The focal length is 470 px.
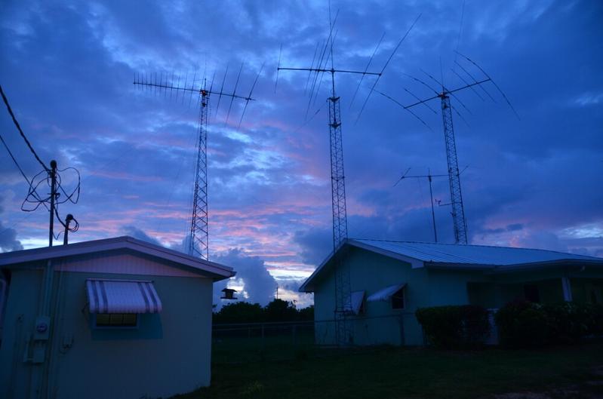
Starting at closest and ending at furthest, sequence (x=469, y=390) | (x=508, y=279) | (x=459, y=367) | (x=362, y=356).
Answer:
(x=469, y=390) < (x=459, y=367) < (x=362, y=356) < (x=508, y=279)

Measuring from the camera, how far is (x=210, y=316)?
11031mm

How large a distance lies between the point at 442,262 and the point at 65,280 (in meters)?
11.9

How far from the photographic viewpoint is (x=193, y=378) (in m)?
10.5

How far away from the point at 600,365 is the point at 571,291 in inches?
365

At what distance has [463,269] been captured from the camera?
1777 centimetres

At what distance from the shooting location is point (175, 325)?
10.5 meters

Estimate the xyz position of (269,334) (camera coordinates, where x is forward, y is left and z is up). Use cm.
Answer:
(2166, 149, -621)

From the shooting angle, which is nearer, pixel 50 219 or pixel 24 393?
pixel 24 393

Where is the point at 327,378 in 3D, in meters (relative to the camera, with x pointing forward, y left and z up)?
(10.79, -0.61, -4.10)

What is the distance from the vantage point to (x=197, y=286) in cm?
1095

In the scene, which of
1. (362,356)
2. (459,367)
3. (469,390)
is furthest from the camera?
(362,356)

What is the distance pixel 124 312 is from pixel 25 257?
213cm

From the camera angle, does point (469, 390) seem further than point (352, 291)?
No

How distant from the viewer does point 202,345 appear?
35.3 ft

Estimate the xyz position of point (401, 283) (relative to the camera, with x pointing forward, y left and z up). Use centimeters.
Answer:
(1823, -386, -324)

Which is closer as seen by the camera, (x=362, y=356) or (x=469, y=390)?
(x=469, y=390)

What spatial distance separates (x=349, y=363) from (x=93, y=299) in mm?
7354

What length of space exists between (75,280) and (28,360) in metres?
1.64

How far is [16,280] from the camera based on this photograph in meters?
9.05

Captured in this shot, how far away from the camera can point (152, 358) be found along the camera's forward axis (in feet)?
33.0

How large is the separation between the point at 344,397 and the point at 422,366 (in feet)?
13.3

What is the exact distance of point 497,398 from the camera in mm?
7742
